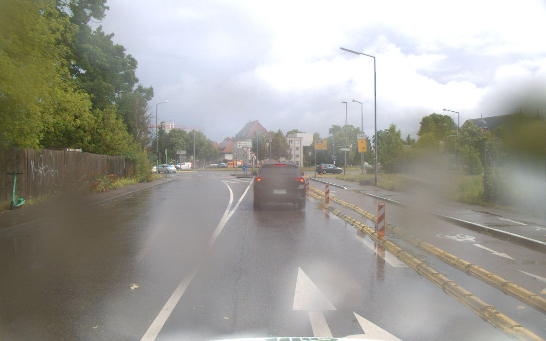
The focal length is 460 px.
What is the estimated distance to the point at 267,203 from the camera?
582 inches

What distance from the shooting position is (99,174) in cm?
2670

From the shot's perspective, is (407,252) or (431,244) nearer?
(407,252)

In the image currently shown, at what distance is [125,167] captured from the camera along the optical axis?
115 ft

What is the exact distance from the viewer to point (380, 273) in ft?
30.4

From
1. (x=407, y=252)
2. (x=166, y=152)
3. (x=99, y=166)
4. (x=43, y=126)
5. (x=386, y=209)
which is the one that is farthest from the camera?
(x=166, y=152)

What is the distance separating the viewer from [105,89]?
1651 inches

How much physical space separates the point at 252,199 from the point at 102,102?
3392 centimetres

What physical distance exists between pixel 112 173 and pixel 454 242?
26.1 metres

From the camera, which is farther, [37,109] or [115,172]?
[115,172]

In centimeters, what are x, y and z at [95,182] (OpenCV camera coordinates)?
(-1052, 84, 2663)

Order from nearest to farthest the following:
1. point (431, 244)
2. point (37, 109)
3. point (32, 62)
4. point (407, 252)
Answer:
point (407, 252) < point (431, 244) < point (37, 109) < point (32, 62)

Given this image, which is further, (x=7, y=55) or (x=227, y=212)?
(x=227, y=212)

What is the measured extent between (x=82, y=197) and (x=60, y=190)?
3.23 ft

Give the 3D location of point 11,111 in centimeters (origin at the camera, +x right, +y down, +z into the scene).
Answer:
(-742, -150, 1282)

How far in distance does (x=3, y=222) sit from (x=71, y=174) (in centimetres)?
1079

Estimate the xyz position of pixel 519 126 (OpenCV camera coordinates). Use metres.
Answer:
(8.49, -1.39, 16.13)

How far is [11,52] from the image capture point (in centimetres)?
1230

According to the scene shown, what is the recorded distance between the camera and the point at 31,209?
15.5 meters

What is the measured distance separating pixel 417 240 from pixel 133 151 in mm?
37445

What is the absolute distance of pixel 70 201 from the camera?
19.1 m

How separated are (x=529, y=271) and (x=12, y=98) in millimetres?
11613

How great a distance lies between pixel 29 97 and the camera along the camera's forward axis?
35.1 ft
